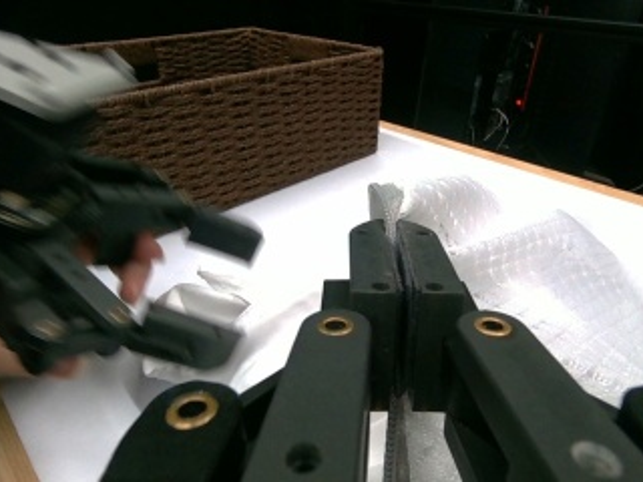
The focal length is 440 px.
what is distance of the spot at (605, 338) to the camera
Use inches.
Its depth is about 9.7 inches.
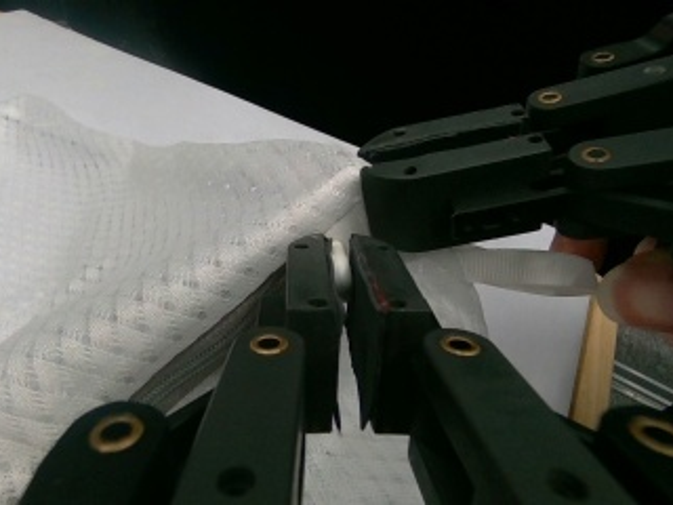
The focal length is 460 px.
what is distance of the white ribbon seen at (528, 272) to the camera
Use inches.
Its depth is about 5.4 inches.
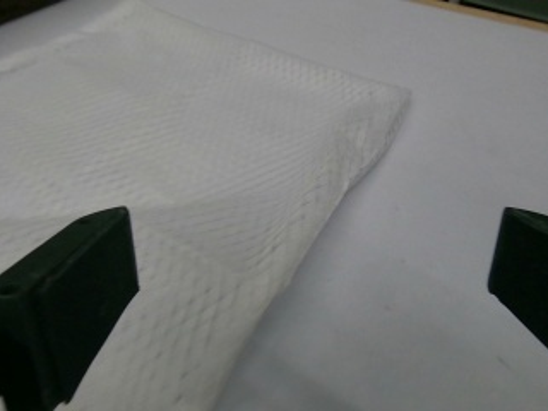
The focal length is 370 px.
what is distance of the spot at (303, 341) to the camera
Use inches.
Its depth is about 5.8 inches.
